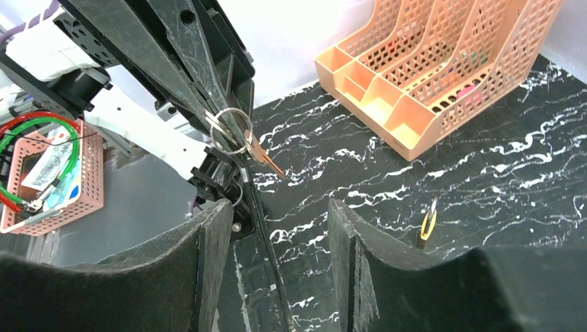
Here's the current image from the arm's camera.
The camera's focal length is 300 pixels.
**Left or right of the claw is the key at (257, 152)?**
Left

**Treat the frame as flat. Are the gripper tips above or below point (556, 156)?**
Below

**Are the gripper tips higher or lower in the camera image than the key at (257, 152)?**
Lower

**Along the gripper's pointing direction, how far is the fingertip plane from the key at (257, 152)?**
3.0 cm

